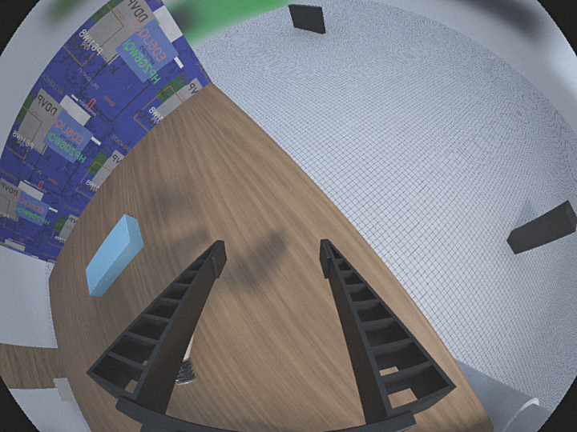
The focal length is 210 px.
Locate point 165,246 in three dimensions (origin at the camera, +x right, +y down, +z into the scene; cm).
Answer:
(-16.8, 4.2, 24.3)

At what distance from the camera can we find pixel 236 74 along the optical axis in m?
1.832

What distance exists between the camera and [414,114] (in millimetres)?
1176

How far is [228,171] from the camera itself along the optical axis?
258mm

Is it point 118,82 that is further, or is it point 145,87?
point 145,87

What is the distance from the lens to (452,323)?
72.1cm

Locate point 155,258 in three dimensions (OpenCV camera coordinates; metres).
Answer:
(-0.187, 0.059, 0.241)

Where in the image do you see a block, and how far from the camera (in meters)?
(114,255), 0.228 meters

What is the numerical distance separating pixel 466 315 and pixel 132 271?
1.351 metres

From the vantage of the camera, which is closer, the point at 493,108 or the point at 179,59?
the point at 179,59

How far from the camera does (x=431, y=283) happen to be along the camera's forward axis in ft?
2.720

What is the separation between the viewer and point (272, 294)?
0.193 metres

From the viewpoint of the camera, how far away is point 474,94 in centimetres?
112.5

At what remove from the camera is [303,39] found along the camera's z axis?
188.0cm

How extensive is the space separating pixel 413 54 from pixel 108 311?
2.816m

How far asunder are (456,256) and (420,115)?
1016 mm

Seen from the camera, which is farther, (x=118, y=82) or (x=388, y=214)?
(x=388, y=214)

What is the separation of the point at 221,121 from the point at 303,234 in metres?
0.235
